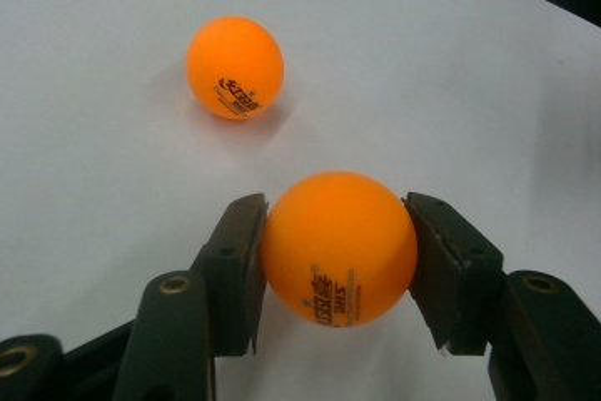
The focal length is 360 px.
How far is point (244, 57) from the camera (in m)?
0.134
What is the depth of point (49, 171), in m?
0.132
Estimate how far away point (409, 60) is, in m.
0.217
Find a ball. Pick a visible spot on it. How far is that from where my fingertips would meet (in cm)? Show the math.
Where the fingertips would meet: pixel (331, 224), depth ≈ 11.4 cm
Ball: pixel (338, 239), depth ≈ 6.8 cm
Forward = object depth - fingertip depth = 6.8 - 11.4 = -4.6 cm
Right of the fingertips ≈ -0.3 cm
Down from the fingertips ≈ 0.0 cm
Distance = sqrt(forward^2 + right^2 + down^2) = sqrt((-4.6)^2 + (-0.3)^2 + 0.0^2) = 4.6 cm
